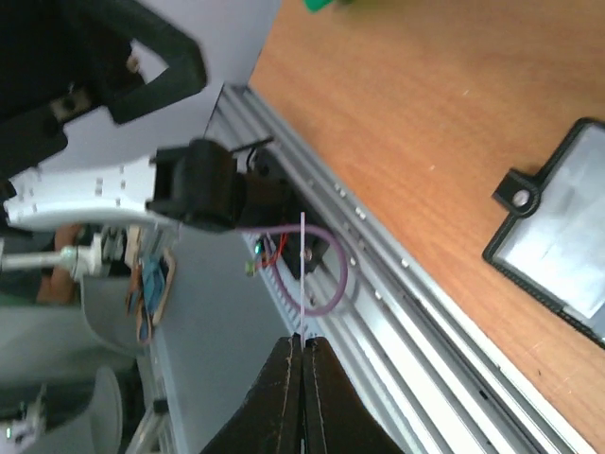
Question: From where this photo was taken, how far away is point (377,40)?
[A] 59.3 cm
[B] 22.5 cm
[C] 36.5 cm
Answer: C

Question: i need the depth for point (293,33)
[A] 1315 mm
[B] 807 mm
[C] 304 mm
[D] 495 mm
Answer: D

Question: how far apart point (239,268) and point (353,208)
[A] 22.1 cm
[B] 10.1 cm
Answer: A

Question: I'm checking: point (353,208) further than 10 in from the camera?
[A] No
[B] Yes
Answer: B

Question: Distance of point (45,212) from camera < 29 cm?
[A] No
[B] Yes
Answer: A

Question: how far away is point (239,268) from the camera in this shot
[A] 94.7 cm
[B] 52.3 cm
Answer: B

